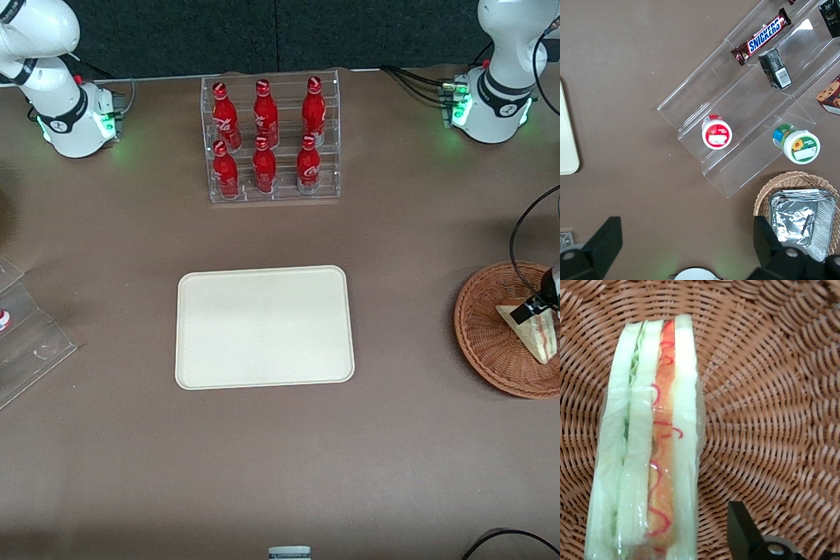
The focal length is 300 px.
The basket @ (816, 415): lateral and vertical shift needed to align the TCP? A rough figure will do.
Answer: 13 centimetres to the right, 4 centimetres up
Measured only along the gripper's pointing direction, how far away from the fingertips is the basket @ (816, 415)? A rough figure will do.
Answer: 6 centimetres
